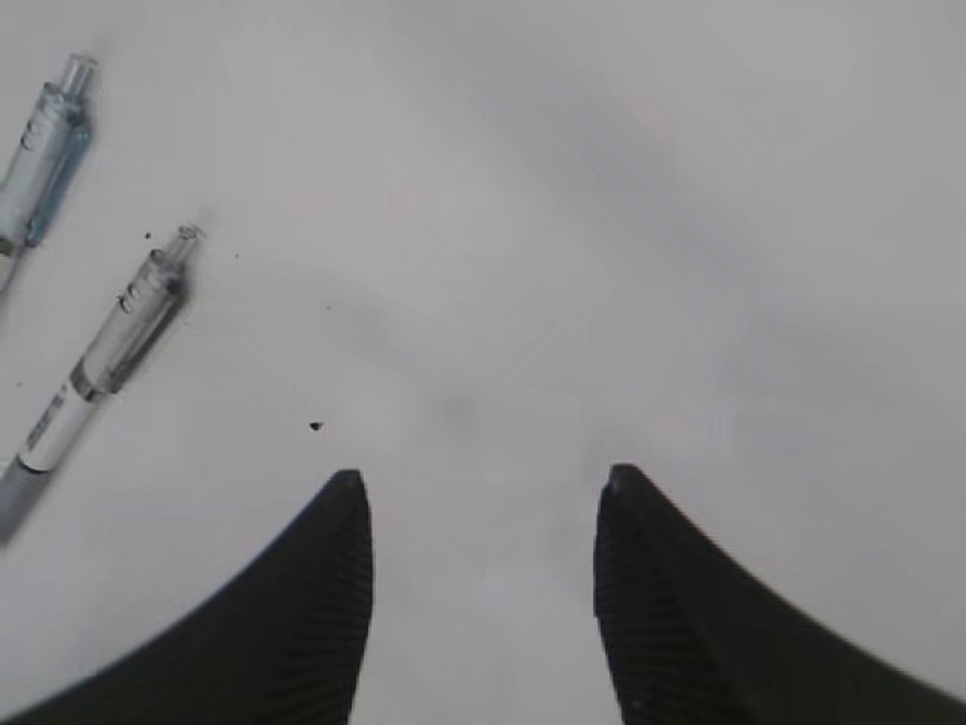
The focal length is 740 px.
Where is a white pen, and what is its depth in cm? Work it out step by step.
Position in the image: (145, 308)
Edges: (74, 368), (109, 393)
Span in the image = √((109 - 74)² + (393 - 368)²) = 43 px
Actual span ≈ 1.3 cm
Depth = focal length · actual span / span in the image = 740 · 1.3 / 43 = 22.4 cm
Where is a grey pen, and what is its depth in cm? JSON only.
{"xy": [55, 139], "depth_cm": 22.1}
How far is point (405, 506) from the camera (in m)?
0.239
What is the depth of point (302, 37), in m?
0.212
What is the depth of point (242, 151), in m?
0.220
